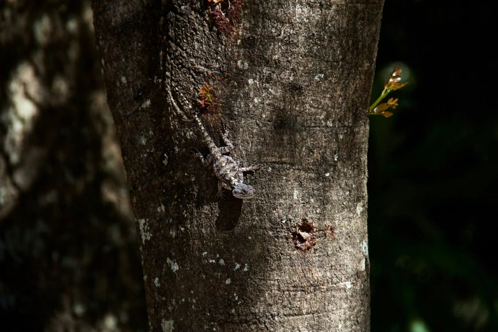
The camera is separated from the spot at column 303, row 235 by 110 centimetres.
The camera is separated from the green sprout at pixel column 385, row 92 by 129 centimetres.
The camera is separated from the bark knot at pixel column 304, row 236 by 110 centimetres.
